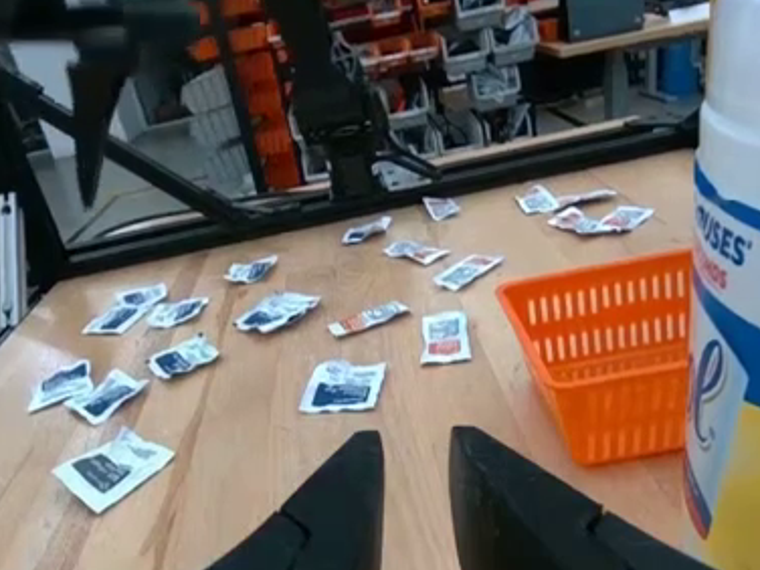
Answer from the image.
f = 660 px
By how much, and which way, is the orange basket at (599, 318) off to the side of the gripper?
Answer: right by 13.4 centimetres
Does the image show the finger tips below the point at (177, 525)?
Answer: no
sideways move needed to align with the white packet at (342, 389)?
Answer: left by 1.2 centimetres
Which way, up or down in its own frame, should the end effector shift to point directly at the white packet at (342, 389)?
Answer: down
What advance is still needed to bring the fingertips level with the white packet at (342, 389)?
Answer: 28.2 centimetres
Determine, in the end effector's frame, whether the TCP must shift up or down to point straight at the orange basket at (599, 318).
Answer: down
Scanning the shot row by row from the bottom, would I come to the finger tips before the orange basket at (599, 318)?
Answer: yes
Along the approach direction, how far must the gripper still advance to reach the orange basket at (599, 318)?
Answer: 25.8 centimetres
